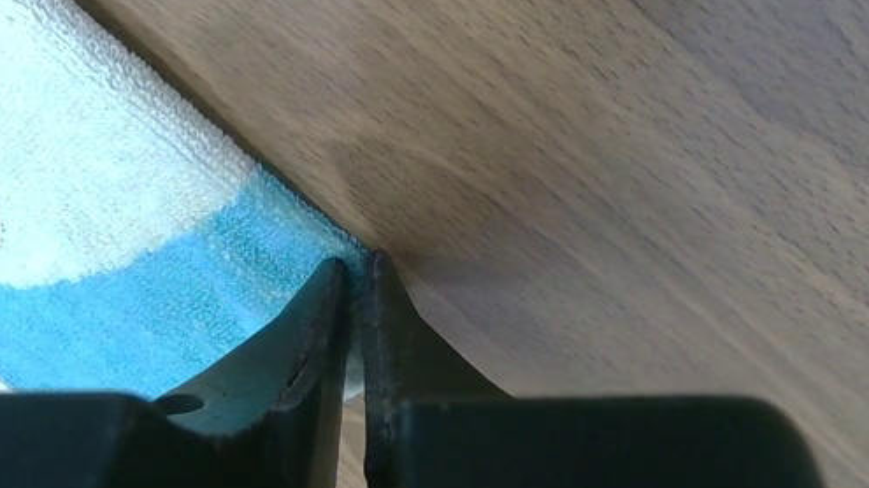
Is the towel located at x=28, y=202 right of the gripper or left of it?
left
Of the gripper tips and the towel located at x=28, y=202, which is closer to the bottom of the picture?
the gripper tips
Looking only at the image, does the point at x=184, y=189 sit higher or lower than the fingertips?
higher
